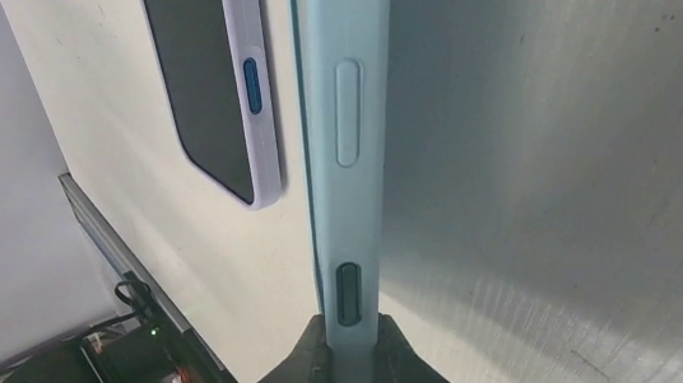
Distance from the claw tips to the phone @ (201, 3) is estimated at 116 mm.
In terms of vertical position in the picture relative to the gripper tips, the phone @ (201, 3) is further up.
